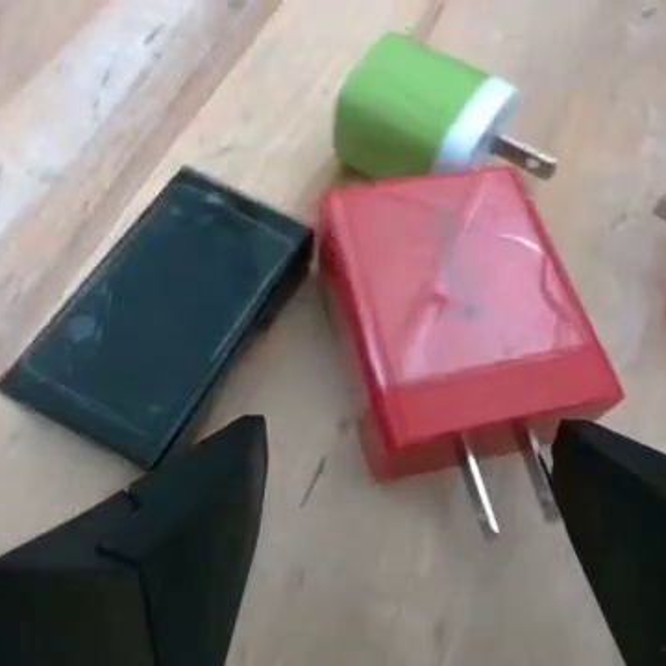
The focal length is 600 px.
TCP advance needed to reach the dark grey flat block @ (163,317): 1.5 cm
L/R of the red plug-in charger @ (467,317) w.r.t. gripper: right
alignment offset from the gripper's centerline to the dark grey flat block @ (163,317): left: 4.7 cm; up: 1.8 cm
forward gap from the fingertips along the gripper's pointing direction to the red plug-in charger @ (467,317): 1.0 cm
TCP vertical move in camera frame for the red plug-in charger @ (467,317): up
